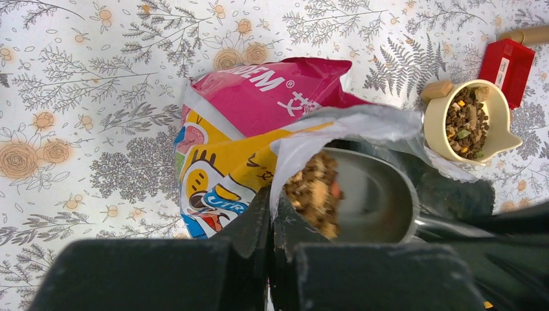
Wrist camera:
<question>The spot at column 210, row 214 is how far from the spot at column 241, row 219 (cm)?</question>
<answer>approx. 9.3 cm</answer>
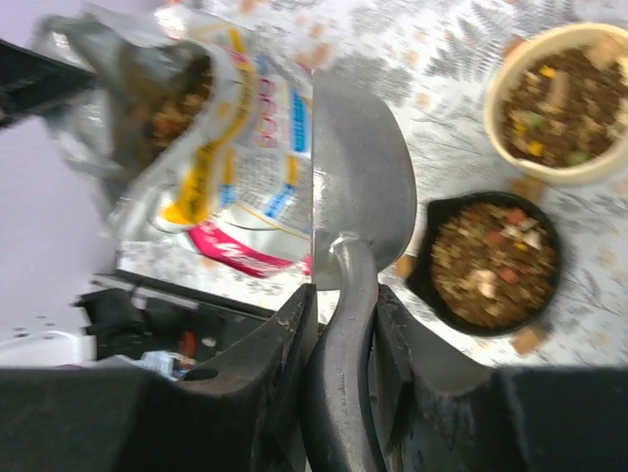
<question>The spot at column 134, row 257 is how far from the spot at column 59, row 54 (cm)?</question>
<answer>approx. 46.6 cm</answer>
